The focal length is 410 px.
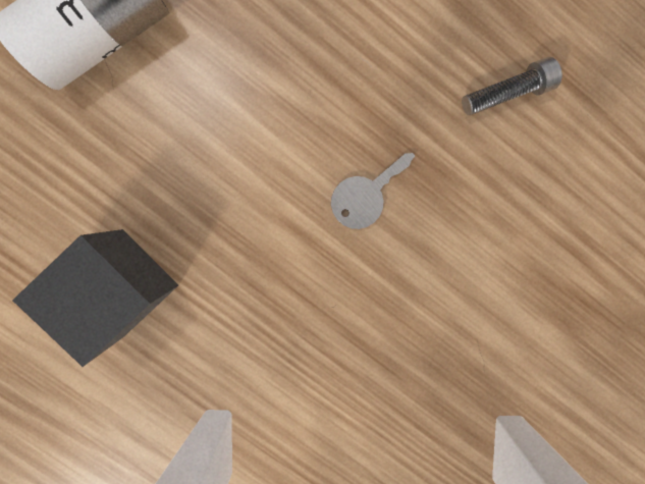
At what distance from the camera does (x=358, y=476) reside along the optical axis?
0.217 meters

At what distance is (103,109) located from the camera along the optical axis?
19.5cm

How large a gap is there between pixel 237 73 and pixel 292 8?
4.0cm

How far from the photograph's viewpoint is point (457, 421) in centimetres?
21.7

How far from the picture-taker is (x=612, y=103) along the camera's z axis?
20.5 centimetres

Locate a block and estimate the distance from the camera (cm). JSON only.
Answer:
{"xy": [95, 293], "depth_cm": 16.4}

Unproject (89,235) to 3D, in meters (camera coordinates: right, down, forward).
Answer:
(-0.095, -0.002, 0.167)

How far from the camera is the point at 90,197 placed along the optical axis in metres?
0.198

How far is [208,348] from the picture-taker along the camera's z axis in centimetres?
20.7

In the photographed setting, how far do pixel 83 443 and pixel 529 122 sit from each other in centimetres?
27.8

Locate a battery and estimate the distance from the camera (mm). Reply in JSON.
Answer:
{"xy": [72, 32], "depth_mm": 164}

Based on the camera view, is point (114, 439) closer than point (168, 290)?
No

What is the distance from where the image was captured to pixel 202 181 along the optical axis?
0.655 feet

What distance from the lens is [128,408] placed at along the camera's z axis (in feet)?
0.684

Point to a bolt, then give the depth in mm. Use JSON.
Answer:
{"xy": [515, 87], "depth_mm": 190}

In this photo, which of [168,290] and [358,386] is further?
[358,386]

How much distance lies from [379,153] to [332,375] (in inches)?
4.54

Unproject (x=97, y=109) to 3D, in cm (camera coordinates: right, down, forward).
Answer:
(-10.7, -6.3, 19.5)

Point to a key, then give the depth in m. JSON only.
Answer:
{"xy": [364, 196], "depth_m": 0.200}

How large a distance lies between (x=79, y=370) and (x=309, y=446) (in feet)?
0.403
